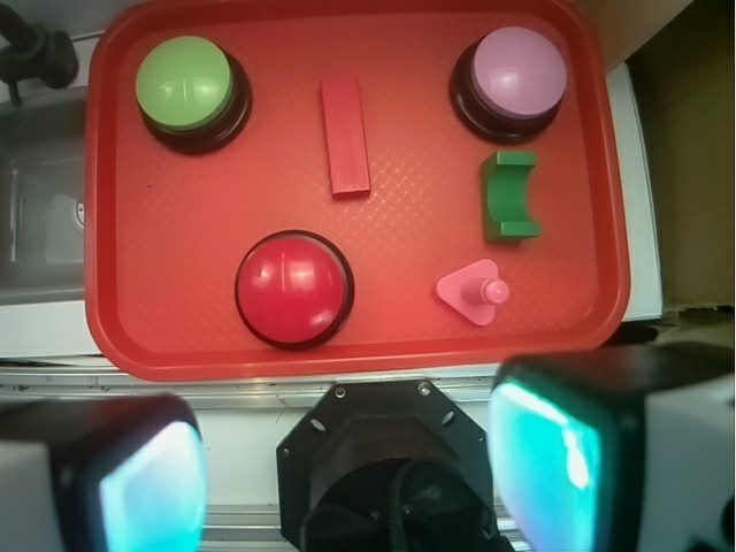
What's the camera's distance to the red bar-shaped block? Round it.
29 cm

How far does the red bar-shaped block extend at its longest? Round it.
9 cm

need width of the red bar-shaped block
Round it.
3 cm

